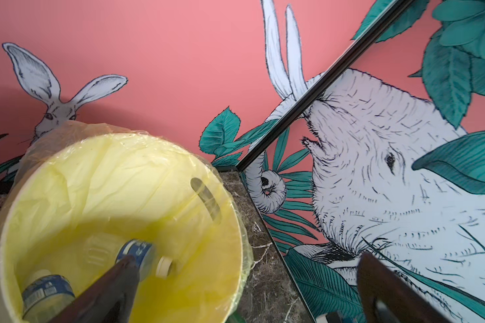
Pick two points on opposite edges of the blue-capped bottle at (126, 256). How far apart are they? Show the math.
Actual size ≈ 16.1 cm
Edge pixels: (83, 251), (171, 263)
Size in pixels = √((171 - 83)² + (263 - 251)²) = 89 px
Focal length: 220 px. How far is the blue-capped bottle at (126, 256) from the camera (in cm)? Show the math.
Depth = focal length · actual size / size in pixels = 220 · 16.1 / 89 = 39.8 cm
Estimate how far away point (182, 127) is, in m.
0.616
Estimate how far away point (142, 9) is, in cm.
35.5
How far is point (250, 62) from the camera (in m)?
0.565
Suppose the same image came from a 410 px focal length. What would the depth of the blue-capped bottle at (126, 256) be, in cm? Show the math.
Depth = focal length · actual size / size in pixels = 410 · 16.1 / 89 = 74.2 cm
